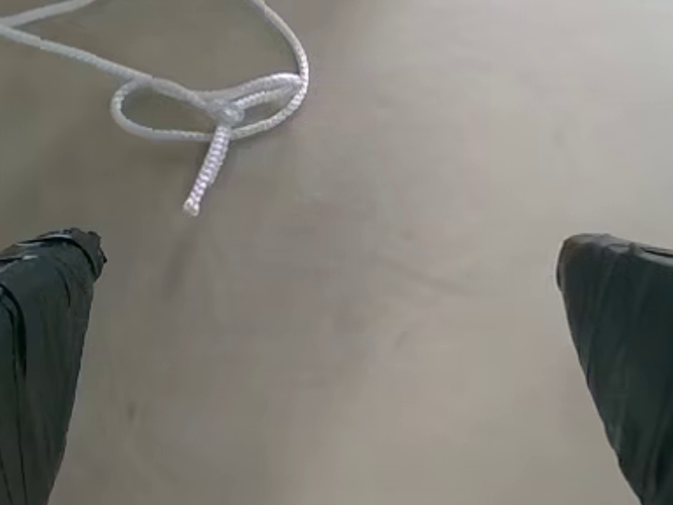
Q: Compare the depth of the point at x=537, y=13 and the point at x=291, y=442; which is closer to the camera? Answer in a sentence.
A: The point at x=291, y=442 is the nearer one.
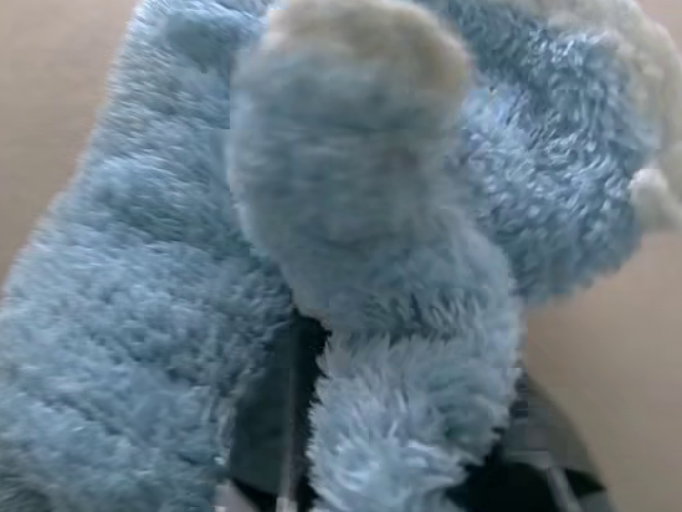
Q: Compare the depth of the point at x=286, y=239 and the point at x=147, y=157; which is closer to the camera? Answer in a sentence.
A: The point at x=286, y=239 is the nearer one.
